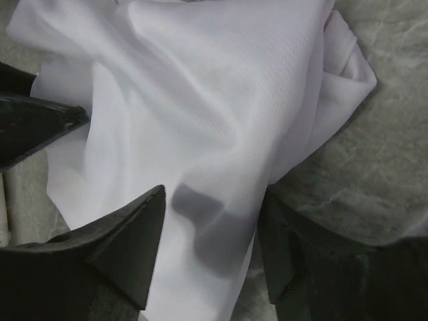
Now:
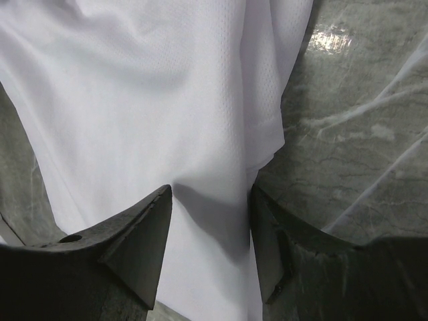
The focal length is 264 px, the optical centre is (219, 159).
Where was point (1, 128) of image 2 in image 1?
[27, 186]
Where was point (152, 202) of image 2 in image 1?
on the gripper
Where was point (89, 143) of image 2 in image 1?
hidden
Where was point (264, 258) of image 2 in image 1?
on the gripper
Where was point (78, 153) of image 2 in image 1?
hidden
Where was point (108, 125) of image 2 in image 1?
hidden
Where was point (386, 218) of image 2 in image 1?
out of view
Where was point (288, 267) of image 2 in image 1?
on the gripper
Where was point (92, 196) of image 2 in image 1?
hidden
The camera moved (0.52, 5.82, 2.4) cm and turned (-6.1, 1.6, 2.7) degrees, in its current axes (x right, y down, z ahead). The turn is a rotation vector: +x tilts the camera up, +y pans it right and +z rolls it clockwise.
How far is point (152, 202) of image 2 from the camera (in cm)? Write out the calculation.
In image 1: it moves with the camera, so can't triangulate
Depth ~ 11.2 cm
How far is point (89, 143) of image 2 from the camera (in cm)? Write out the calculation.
In image 1: hidden, so can't triangulate
Depth ~ 18.9 cm
